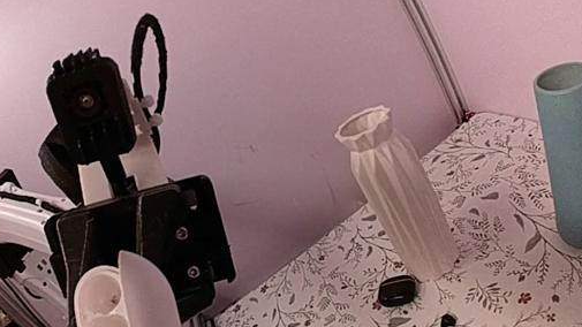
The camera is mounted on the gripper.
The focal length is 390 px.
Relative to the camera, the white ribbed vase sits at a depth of 448 mm.
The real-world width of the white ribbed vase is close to 78 mm.
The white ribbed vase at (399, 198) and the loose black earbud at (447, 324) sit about 167 mm from each other.
